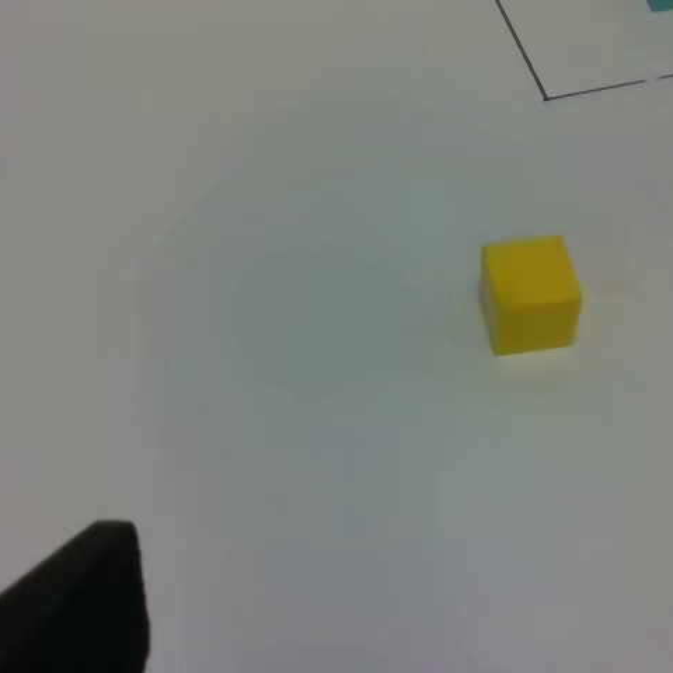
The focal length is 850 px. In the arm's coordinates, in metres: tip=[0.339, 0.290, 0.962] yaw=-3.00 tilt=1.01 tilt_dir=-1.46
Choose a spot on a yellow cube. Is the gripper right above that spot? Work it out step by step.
Yellow cube: pixel (529, 279)
Going straight down, the gripper lands: below the image
Gap right in the image ≈ 0.063 m
Gap up in the image ≈ 0.204 m
Image right, in the arm's axes = (cos(yaw), sin(yaw)) = (cos(-3.00), sin(-3.00)) = (-0.990, -0.141)
Image up, in the arm's axes = (-sin(yaw), cos(yaw)) = (0.141, -0.990)
Move = gap right × image right + gap up × image up = 0.063 × (-0.990, -0.141) + 0.204 × (0.141, -0.990) = (-0.034, -0.211) m
Target = tip + move = (0.339, 0.290) + (-0.034, -0.211) = (0.305, 0.079) m
Length of the move = √((-0.034)² + (-0.211)²) = 0.214 m
Lined up (within 0.02 m)? 0.214 ≥ 0.02, so no
